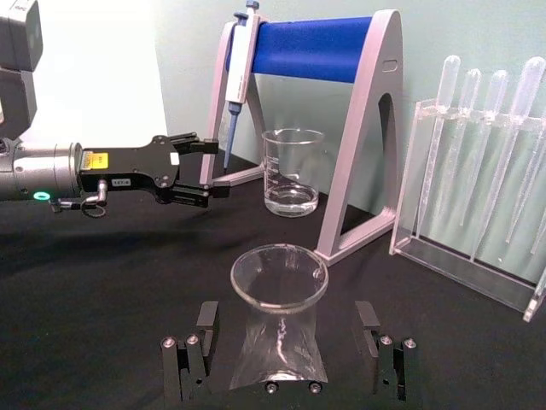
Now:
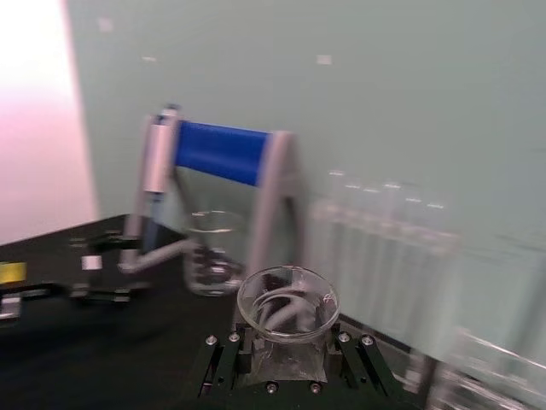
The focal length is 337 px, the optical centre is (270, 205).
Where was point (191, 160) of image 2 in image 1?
[272, 63]
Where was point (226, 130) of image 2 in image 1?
[315, 22]
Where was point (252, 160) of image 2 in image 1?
[346, 51]
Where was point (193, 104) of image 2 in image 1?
[271, 13]
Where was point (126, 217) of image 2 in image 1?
hidden
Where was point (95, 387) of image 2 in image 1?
[179, 284]
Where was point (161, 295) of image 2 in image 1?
[237, 213]
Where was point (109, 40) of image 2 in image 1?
out of view
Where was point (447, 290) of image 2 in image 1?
out of view
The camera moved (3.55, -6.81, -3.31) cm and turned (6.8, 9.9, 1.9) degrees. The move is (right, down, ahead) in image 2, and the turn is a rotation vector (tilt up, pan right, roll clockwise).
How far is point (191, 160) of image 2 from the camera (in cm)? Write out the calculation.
Match in image 1: (272, 63)
Lens distortion: small
Corrected for the turn = (272, 63) rotated by (-6.8, -9.9, -1.9) degrees = (210, 107)
Disparity in y = 107 − 160 = -53 px
Pixels from centre = 107 − 205 = -98 px
Depth = (focal length × move down − pixels from centre × move ahead) / disparity = (337 × (-6.81) − (-98) × (-3.31)) / (-53) = (-2294.97 − 324.38) / (-53) = -2619.35 / (-53) = 49.4 cm
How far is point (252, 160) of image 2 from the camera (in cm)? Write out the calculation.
Match in image 1: (346, 51)
Lens distortion: small
Corrected for the turn = (346, 51) rotated by (-6.8, -9.9, -1.9) degrees = (280, 99)
Disparity in y = 99 − 160 = -61 px
Pixels from centre = 99 − 205 = -106 px
Depth = (focal length × move down − pixels from centre × move ahead) / disparity = (337 × (-6.81) − (-106) × (-3.31)) / (-61) = (-2294.97 − 350.86) / (-61) = -2645.83 / (-61) = 43.4 cm
